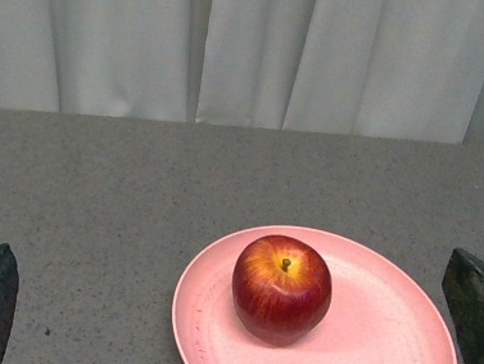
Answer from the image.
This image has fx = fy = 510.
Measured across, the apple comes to 3.2 in.
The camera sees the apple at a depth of 15.4 in.
